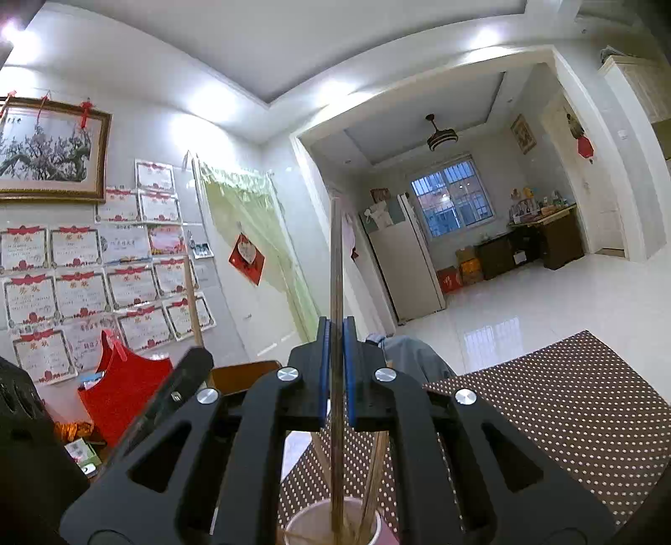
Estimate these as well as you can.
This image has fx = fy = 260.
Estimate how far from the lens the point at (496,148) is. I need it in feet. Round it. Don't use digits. eleven feet
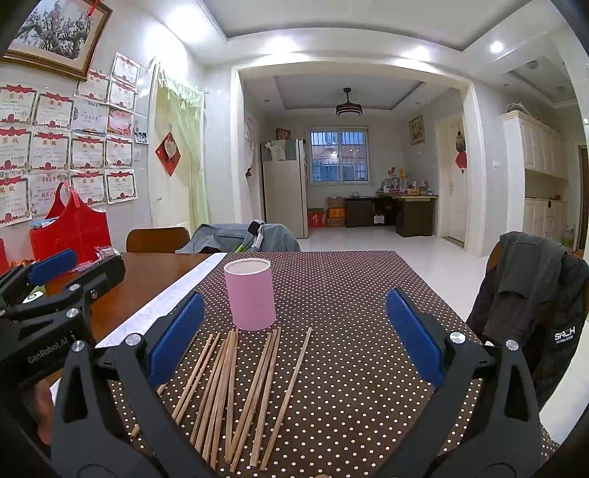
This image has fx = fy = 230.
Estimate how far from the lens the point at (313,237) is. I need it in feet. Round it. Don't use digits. twelve feet
